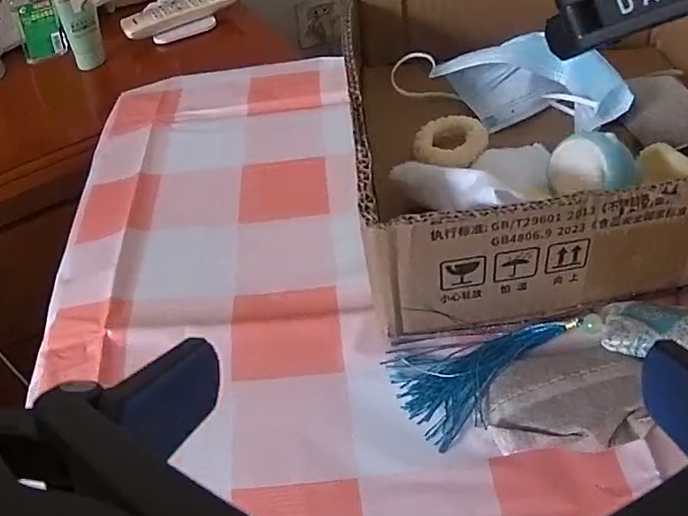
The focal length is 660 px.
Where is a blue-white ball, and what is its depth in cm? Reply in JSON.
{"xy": [594, 161], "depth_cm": 32.7}
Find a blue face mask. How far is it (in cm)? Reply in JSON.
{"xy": [527, 82], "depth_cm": 42.7}
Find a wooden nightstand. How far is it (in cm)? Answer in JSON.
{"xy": [22, 126], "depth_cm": 57.1}
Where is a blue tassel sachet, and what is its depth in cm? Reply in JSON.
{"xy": [616, 339], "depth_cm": 27.8}
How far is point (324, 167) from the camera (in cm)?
42.4
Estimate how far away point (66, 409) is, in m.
0.082
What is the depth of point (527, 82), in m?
0.427
